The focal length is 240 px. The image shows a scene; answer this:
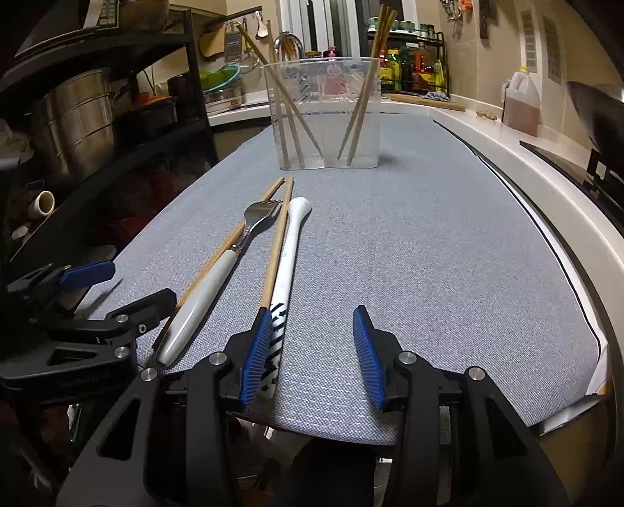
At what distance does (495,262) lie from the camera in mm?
151

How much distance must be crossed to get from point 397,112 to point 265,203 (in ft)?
2.16

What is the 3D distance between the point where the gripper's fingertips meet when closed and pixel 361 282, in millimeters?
44

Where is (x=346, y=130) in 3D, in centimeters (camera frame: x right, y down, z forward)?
(4.5, -16.3, 27.9)

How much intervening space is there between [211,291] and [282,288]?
48 millimetres

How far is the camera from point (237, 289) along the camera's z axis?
6.21 inches

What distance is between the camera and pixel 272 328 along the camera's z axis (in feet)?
0.40

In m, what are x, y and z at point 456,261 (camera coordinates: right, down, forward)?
(0.110, 0.005, 0.158)

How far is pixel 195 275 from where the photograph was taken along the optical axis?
17.2cm

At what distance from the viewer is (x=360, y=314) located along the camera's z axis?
115 millimetres

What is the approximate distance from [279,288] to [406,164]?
0.883ft

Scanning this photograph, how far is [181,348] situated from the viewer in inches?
4.71

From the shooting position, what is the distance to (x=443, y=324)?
0.401 ft

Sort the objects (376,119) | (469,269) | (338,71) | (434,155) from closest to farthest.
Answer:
(469,269), (338,71), (376,119), (434,155)

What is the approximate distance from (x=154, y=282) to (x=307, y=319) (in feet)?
0.44

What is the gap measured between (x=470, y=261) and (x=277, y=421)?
16.9 cm

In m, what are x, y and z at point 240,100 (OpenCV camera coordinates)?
(-0.397, -0.867, 1.095)

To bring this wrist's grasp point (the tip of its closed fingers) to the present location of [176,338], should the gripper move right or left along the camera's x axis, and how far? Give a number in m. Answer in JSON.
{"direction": "left", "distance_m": 0.082}

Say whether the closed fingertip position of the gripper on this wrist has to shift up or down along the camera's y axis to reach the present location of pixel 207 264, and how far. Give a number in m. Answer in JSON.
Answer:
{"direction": "up", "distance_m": 0.030}

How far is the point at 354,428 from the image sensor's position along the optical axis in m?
0.09

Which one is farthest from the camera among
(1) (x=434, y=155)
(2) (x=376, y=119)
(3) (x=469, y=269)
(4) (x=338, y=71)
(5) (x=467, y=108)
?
(5) (x=467, y=108)

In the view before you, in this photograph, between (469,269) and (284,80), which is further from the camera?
(284,80)

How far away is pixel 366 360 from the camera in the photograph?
0.301 ft

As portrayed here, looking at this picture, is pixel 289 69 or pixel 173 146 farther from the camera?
pixel 173 146

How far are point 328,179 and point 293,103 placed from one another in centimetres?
11.3

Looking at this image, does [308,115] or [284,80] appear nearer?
[284,80]

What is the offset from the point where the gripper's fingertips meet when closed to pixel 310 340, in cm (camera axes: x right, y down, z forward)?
(-0.2, 1.0, -0.4)
